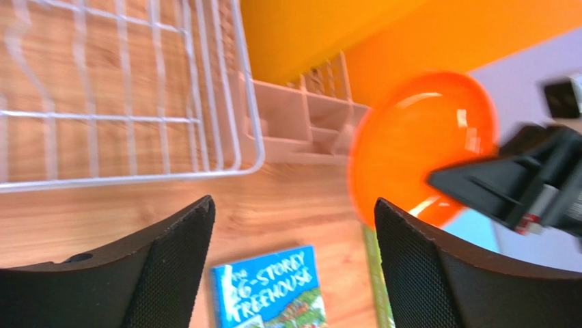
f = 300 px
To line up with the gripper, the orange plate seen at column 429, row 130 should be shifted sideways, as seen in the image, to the left.
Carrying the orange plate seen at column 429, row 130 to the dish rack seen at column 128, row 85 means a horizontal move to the left in the frame.
